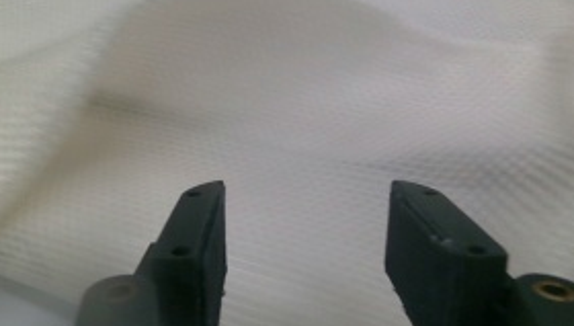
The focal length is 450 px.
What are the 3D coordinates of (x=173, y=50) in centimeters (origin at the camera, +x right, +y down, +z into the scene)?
(-6.0, -5.9, 23.4)

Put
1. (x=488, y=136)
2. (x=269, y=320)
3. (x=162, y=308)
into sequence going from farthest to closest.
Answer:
(x=488, y=136)
(x=269, y=320)
(x=162, y=308)

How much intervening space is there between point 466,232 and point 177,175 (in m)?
0.154

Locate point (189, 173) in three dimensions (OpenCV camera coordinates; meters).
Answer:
(-0.046, 0.005, 0.210)

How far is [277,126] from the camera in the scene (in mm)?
226

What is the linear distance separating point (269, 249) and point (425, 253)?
108mm

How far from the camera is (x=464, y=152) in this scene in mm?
212

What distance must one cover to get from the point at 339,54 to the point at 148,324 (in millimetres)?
206

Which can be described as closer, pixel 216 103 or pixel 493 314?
pixel 493 314

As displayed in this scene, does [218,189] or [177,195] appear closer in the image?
[218,189]

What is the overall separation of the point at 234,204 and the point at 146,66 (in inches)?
3.61

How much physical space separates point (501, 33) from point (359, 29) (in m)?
0.083

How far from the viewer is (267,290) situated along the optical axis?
6.81 inches

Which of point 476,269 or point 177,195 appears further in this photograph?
point 177,195

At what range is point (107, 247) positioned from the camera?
187 millimetres

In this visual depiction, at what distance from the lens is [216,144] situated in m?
0.220

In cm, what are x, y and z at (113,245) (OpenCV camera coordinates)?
(-7.5, 3.5, 18.7)

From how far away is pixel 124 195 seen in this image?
0.203 meters

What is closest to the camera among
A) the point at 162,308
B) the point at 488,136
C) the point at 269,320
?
the point at 162,308

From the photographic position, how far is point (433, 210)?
9.0cm

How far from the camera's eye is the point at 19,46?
0.276 metres

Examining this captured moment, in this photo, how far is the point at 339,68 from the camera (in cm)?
24.1

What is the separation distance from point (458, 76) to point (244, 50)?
113mm
